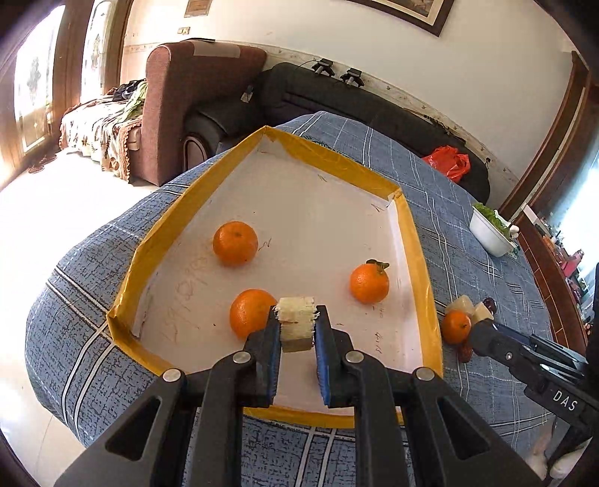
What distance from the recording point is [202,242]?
7.27 inches

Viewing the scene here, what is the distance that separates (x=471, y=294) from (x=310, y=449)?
0.324 metres

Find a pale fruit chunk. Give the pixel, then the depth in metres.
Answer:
(296, 318), 0.105 metres

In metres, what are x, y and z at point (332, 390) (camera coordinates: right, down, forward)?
(0.011, 0.046, 0.066)

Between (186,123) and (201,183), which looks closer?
(201,183)

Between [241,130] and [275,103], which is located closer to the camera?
[241,130]

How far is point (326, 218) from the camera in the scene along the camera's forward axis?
26.9cm

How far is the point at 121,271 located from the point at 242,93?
1654 mm

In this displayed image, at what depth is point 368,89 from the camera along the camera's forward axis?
4.381ft

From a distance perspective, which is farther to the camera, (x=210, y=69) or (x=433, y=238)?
(x=210, y=69)

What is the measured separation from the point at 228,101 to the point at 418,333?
1.533 m

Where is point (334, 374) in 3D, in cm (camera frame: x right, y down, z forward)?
(1.2, 4.3, 7.2)

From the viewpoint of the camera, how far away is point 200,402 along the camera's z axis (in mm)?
62

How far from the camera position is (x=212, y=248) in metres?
0.186

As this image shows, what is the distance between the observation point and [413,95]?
1.250 metres

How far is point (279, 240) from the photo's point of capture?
21.9 cm

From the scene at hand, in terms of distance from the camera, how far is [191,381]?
67 mm

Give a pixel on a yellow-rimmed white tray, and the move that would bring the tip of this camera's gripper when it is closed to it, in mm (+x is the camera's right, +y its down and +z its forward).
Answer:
[412, 240], offset (135, -49, 119)

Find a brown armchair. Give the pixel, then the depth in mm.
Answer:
[180, 94], 894 mm

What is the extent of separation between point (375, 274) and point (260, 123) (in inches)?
56.62
